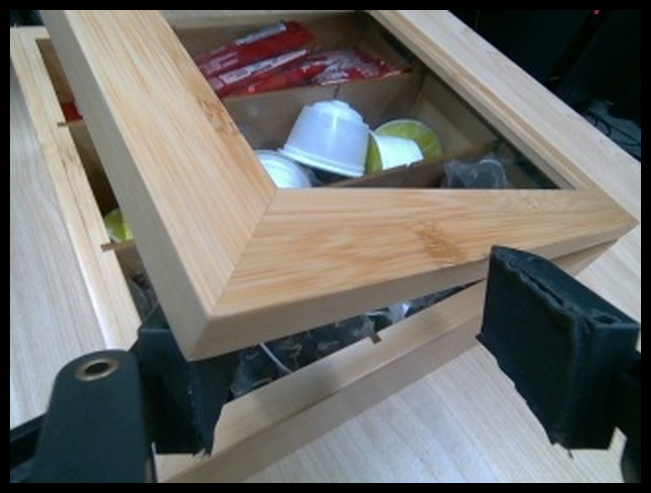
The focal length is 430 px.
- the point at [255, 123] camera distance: 23 cm
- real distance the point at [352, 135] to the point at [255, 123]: 5 cm
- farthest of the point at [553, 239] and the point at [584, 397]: the point at [553, 239]
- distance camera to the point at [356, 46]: 31 cm
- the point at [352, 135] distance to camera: 22 cm
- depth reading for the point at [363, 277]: 8 cm
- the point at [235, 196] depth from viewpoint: 8 cm
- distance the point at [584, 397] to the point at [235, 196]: 7 cm
